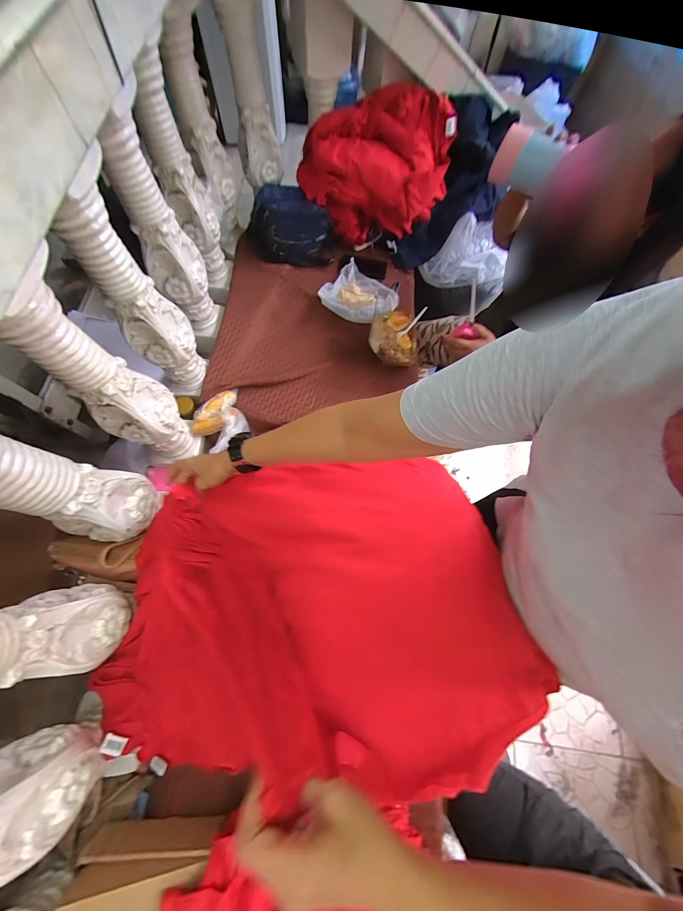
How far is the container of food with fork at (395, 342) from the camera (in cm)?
91.9
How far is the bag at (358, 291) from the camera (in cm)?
95.8
